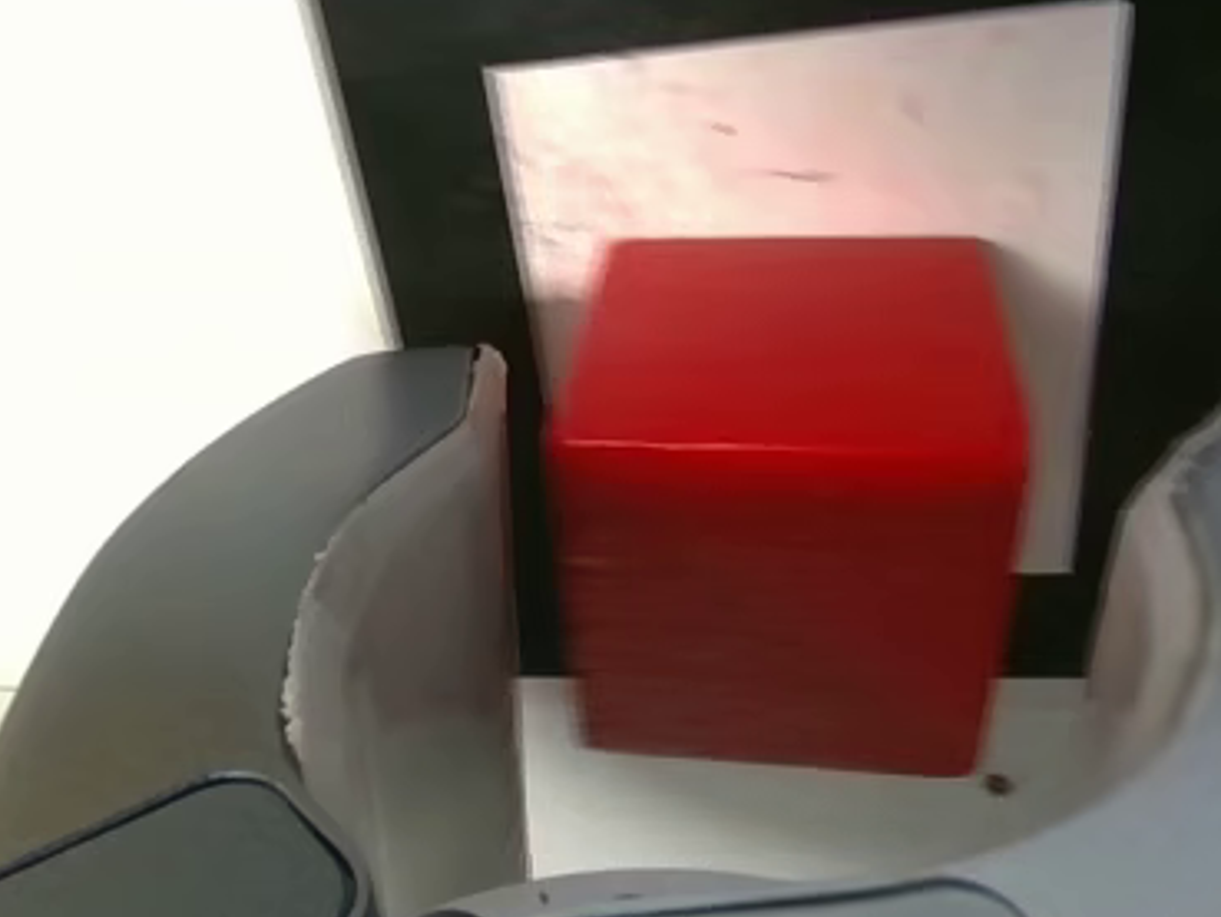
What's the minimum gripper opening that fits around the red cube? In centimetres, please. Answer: Around 3.9 cm
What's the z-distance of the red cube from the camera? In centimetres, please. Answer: Around 10.9 cm
